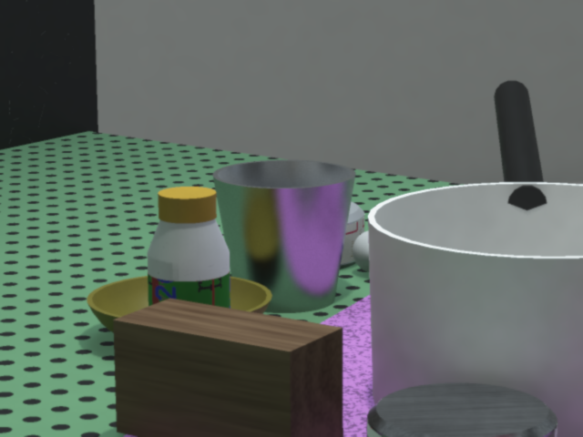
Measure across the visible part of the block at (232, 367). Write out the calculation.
Physical span ~ 11.1 cm
Opposite edges: (115, 367), (342, 367)
Apparent span = 342 - 115 = 227 px
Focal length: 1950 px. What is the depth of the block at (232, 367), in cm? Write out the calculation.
Depth = focal length * physical span / apparent span = 1950 * 11.1 / 227 = 95.4 cm
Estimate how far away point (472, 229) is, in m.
1.059
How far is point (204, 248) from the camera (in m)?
0.995
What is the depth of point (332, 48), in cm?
472.3
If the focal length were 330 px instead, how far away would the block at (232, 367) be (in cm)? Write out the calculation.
Depth = focal length * physical span / apparent span = 330 * 11.1 / 227 = 16.1 cm
